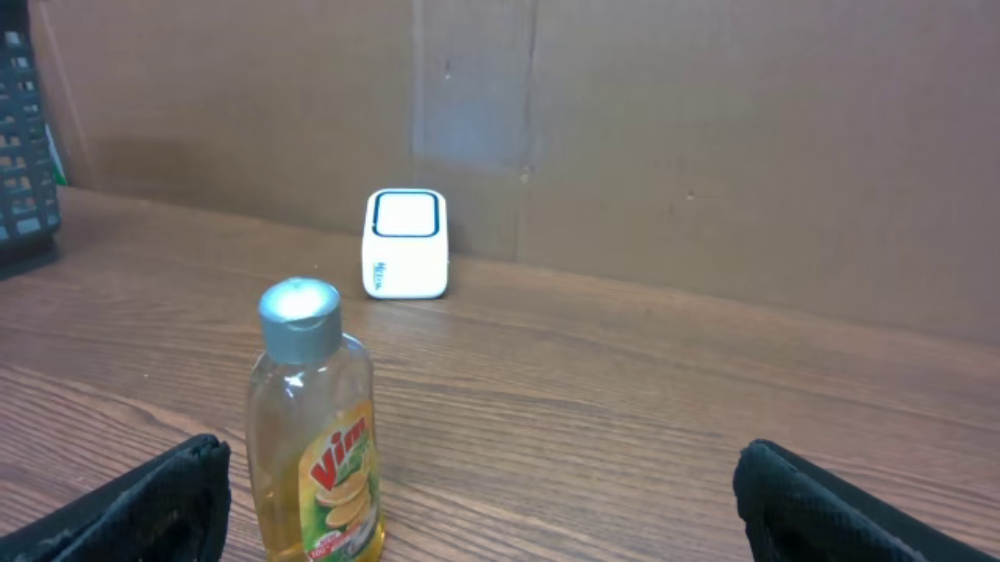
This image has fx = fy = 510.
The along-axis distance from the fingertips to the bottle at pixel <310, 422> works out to 0.097 m.
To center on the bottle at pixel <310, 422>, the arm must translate left.
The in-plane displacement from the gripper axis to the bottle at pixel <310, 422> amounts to 0.079 m left and 0.073 m down.
